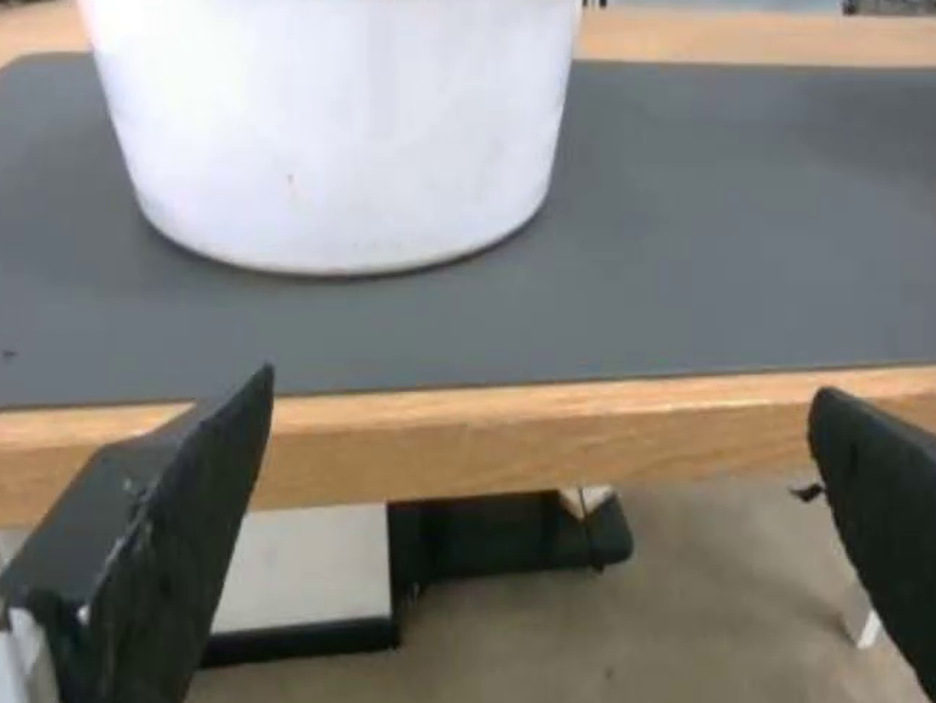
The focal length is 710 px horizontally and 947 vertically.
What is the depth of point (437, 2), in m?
0.23
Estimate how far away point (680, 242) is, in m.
0.32
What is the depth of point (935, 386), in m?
0.25
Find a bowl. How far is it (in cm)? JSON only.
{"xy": [334, 78], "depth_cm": 23.1}
